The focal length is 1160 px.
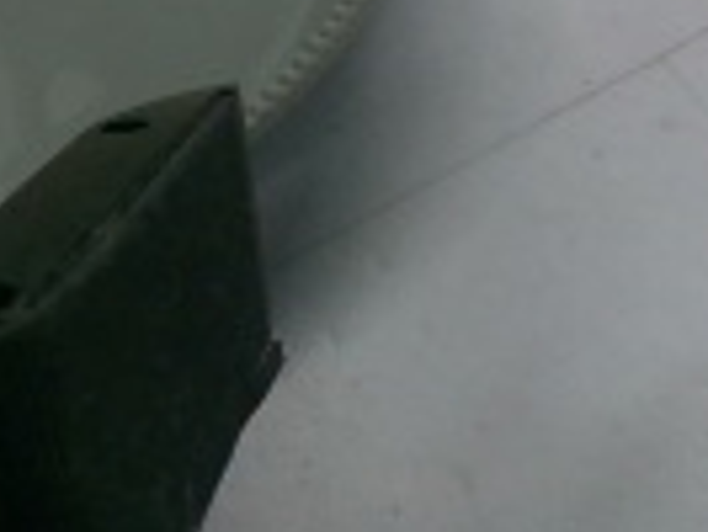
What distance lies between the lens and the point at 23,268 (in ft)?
0.260

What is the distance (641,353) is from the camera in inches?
6.10

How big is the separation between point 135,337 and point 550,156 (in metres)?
0.101

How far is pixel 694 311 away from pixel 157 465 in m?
0.092

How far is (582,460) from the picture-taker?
0.491 ft

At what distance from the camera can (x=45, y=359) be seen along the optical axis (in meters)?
0.075

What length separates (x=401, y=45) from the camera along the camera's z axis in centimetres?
18.8

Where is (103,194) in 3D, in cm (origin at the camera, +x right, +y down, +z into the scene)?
(-1.7, -0.5, 8.8)

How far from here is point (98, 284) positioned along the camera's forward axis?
0.080 meters

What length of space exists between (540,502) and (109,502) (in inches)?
3.11

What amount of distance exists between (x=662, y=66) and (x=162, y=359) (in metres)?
0.115

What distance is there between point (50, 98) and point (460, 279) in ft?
0.236

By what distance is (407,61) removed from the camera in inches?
7.33

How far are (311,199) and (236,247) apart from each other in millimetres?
77

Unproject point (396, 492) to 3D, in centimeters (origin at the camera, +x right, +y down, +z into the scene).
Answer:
(0.6, 2.9, 15.3)

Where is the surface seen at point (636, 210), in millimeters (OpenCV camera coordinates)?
(41, -8, 166)

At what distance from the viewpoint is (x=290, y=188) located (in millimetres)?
179

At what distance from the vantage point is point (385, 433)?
15.7cm
